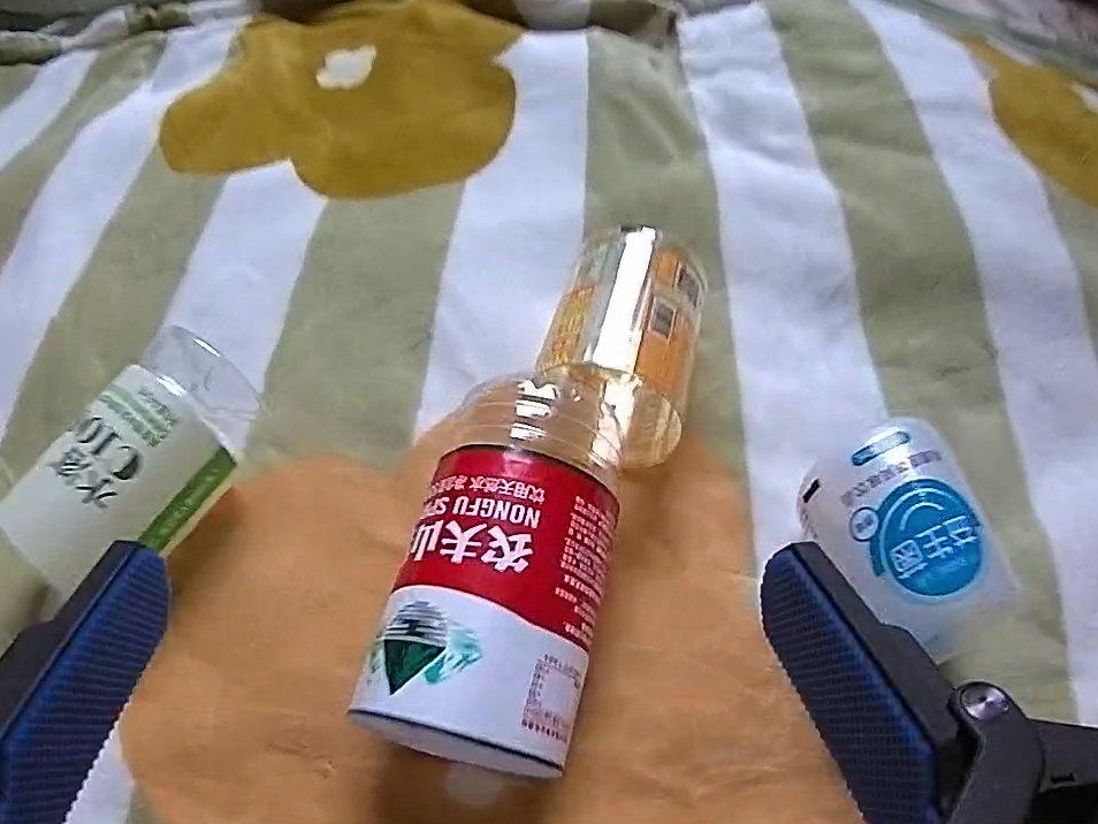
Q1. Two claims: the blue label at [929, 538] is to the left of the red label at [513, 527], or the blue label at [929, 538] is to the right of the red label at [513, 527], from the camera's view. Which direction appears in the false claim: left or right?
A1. left

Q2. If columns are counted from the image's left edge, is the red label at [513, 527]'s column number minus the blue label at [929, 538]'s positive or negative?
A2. negative

